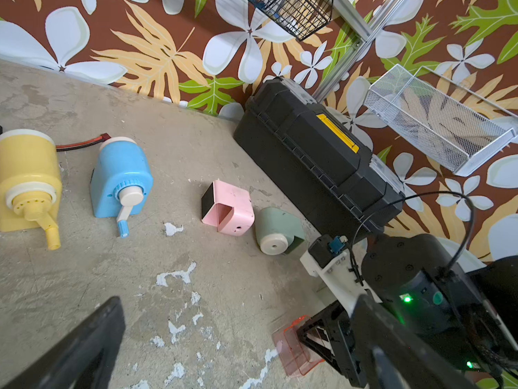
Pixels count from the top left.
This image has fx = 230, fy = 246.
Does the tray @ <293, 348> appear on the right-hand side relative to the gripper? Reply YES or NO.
YES.
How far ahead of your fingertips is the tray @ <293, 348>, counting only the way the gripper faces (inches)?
It's 5.3 inches.
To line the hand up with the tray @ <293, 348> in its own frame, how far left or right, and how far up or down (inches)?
Move the gripper 2.9 inches right and 10.7 inches down.
